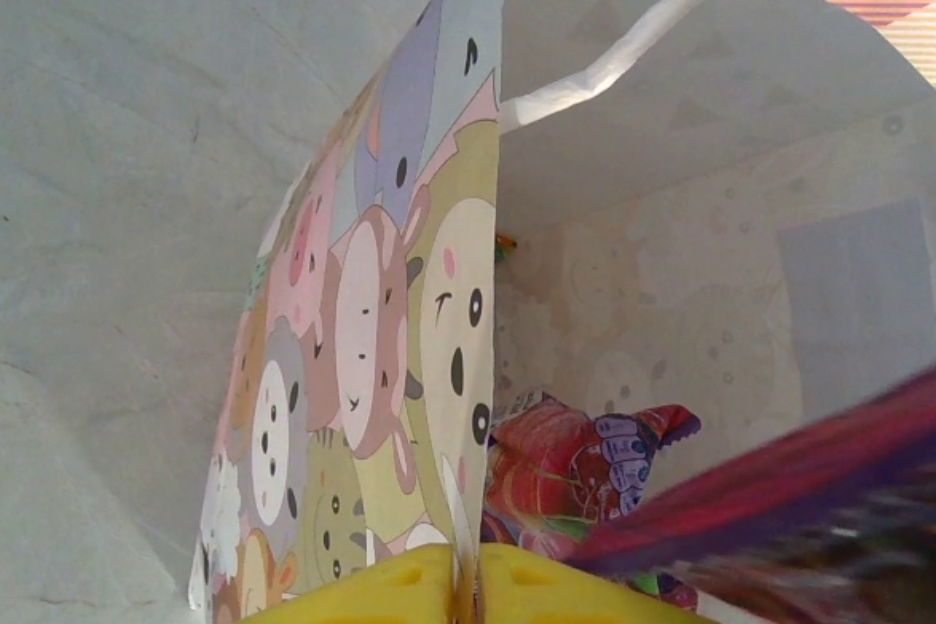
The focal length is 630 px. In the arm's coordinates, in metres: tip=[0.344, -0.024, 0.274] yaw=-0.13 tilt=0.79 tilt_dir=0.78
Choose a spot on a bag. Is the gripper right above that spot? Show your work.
Bag: at (375, 355)
Spot straight below the gripper: (336, 529)
Gap right in the image ≈ -0.003 m
Gap up in the image ≈ 0.036 m
Image right, in the arm's axes = (cos(yaw), sin(yaw)) = (cos(-0.13), sin(-0.13)) = (0.992, -0.130)
Image up, in the arm's axes = (-sin(yaw), cos(yaw)) = (0.130, 0.992)
Move = gap right × image right + gap up × image up = -0.003 × (0.992, -0.130) + 0.036 × (0.130, 0.992) = (0.002, 0.036) m
New position = tip + move = (0.344, -0.024) + (0.002, 0.036) = (0.346, 0.012) m
Length of the move = √(0.002² + 0.036²) = 0.036 m
Lined up (within 0.02 m)? 0.036 ≥ 0.02, so no
